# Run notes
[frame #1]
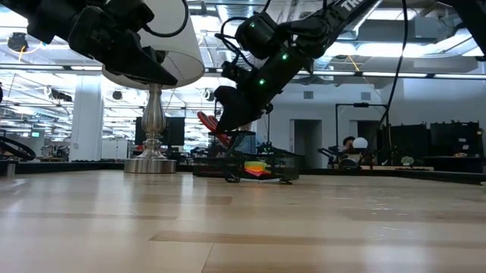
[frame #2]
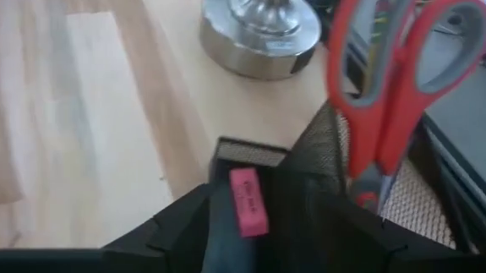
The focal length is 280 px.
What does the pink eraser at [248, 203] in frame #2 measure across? Roughly 2.0 centimeters.
